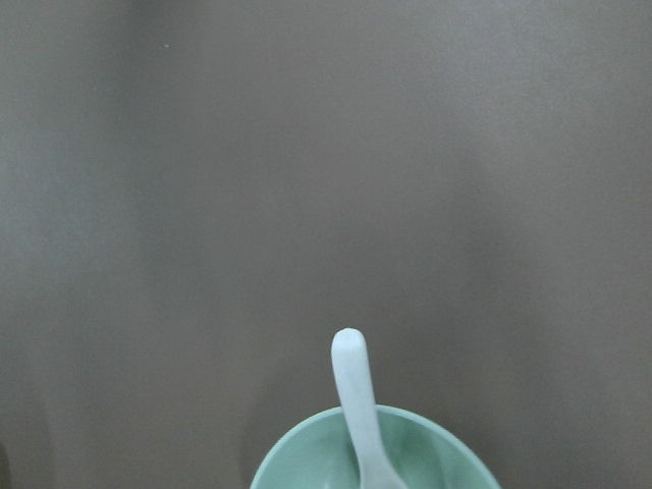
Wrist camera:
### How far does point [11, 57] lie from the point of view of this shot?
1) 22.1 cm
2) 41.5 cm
2

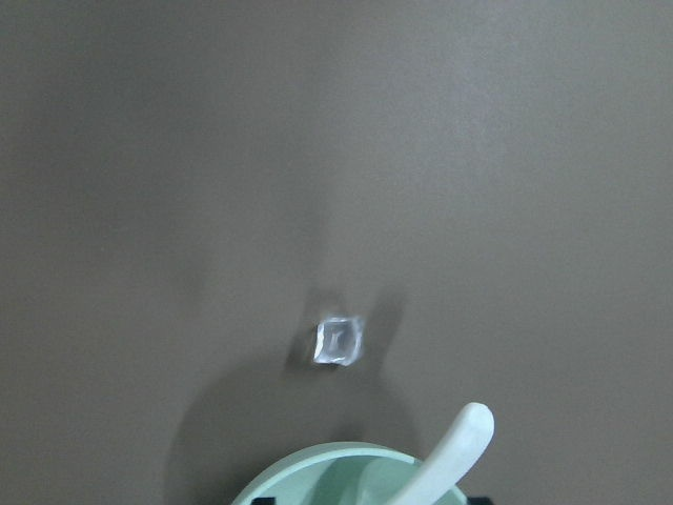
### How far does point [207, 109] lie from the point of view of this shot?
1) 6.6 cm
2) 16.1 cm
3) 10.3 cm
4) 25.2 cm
4

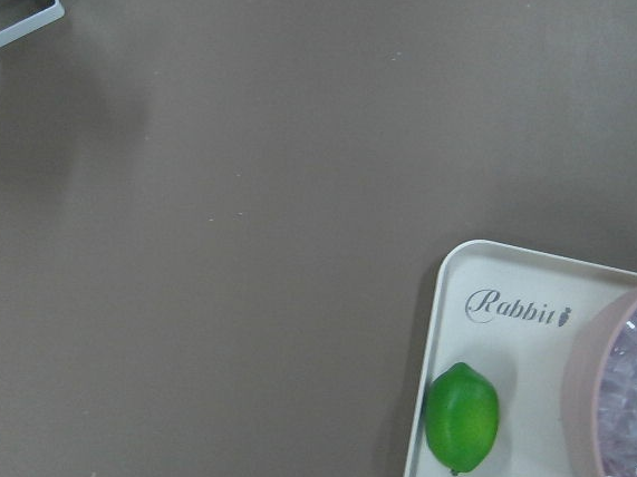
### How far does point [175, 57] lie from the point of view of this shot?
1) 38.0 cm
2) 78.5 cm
1

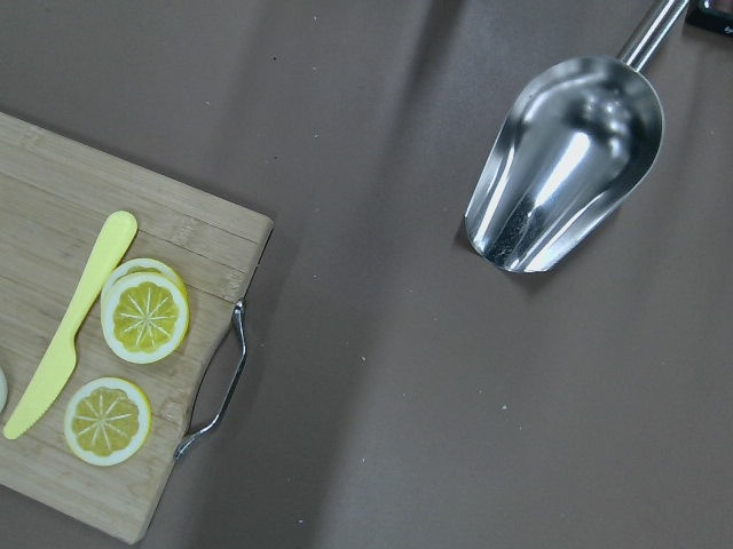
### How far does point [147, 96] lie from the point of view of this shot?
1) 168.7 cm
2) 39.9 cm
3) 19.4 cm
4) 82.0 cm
2

